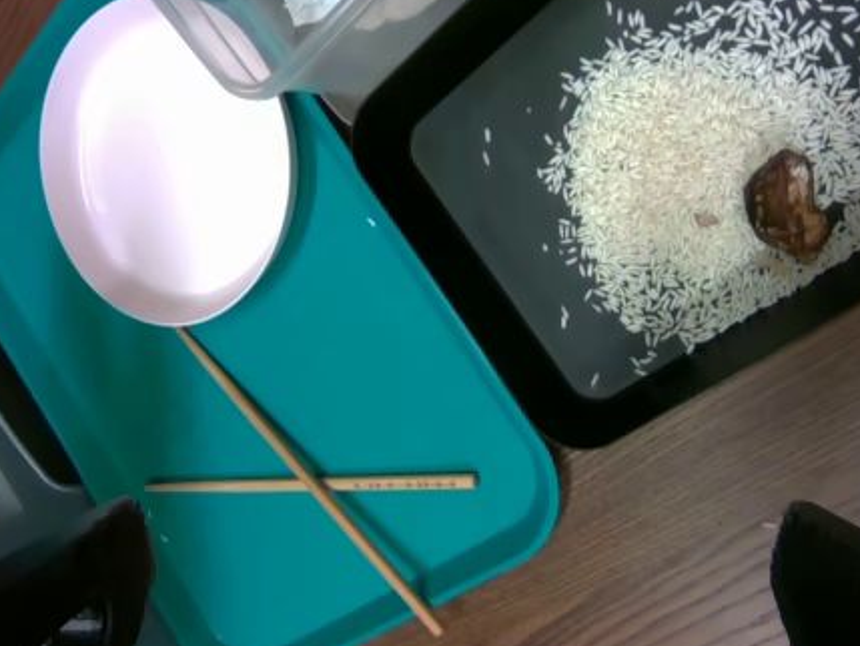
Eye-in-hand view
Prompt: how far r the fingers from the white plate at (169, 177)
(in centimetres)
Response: 35.6

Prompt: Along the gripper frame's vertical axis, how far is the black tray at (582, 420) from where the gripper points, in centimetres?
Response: down by 11.1

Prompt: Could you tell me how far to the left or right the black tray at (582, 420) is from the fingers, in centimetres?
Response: right by 5.7

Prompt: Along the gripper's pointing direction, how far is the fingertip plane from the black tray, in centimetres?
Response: 18.6

